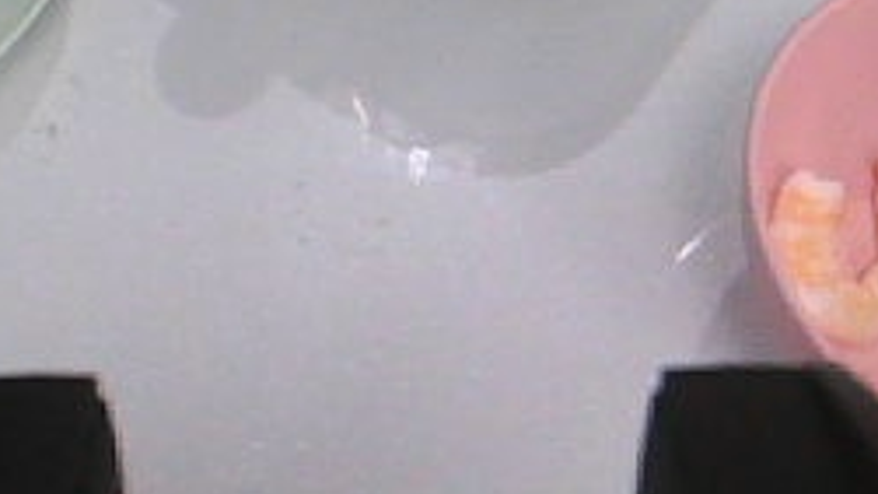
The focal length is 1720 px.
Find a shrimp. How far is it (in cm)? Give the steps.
Location: (855, 310)
Opposite edges: (839, 183), (839, 338)
Size in the image = 338 - 183 = 155 px
Physical size ~ 3.6 cm
Distance = focal length * physical size / size in the image = 1720 * 3.6 / 155 = 39.9 cm
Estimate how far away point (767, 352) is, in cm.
42.1
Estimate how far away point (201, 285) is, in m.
0.42
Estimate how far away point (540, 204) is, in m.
0.44
